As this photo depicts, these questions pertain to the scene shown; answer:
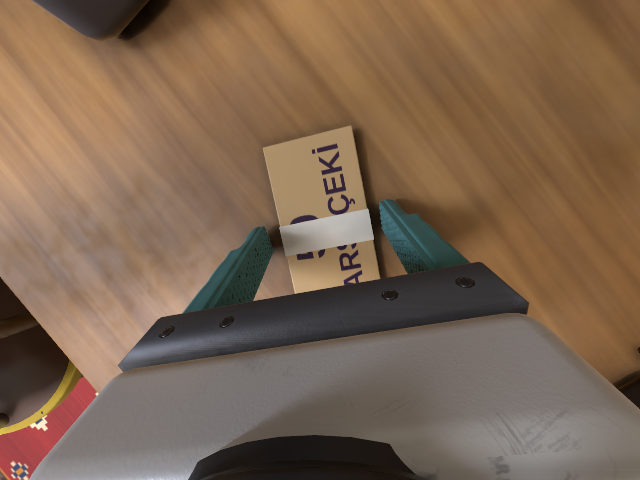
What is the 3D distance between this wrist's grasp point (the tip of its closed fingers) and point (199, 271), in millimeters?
118

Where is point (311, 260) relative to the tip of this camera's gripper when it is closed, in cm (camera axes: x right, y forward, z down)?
(-1.0, 0.1, 2.6)

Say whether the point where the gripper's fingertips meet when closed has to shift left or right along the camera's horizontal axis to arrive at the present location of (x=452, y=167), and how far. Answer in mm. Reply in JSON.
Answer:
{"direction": "right", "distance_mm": 98}

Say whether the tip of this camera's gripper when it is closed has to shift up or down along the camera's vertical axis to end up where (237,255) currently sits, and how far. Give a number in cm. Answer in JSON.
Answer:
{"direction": "down", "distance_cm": 1.9}

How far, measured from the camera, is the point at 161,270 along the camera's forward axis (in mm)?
210

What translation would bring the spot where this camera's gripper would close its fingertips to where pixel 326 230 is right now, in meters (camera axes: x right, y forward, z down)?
(0.002, -0.003, 0.002)

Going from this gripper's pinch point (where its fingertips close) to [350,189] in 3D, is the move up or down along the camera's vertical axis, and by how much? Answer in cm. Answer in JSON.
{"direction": "up", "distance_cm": 2.9}

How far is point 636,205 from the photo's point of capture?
0.550 feet

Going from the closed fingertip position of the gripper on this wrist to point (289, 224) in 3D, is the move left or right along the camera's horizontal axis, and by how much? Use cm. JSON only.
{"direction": "left", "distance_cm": 2.7}

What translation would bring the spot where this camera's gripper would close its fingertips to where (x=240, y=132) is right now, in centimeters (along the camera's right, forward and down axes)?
(-6.8, 0.5, -7.8)

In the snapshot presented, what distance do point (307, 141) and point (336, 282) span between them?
11.1 centimetres

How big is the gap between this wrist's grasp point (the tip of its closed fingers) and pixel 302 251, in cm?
2.5

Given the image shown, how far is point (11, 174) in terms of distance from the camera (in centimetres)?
21.5

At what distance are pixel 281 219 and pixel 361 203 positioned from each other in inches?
2.51

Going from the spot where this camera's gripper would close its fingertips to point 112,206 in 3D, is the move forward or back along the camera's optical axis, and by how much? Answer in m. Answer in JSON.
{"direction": "forward", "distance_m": 0.023}

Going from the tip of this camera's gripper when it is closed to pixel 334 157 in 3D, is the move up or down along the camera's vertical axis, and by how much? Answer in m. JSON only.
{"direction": "up", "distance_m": 0.052}

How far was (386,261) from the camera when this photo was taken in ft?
0.622

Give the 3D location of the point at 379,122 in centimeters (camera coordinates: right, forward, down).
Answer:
(4.6, 17.9, -9.0)

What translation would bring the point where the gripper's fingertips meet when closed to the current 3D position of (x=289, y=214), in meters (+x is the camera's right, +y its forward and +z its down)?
(-0.027, -0.002, -0.010)
